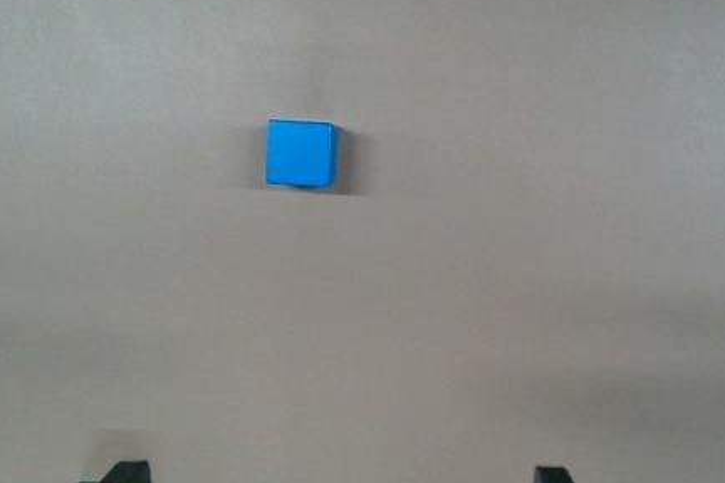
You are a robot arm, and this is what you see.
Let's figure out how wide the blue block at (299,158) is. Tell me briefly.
I'd say 5.1 cm.

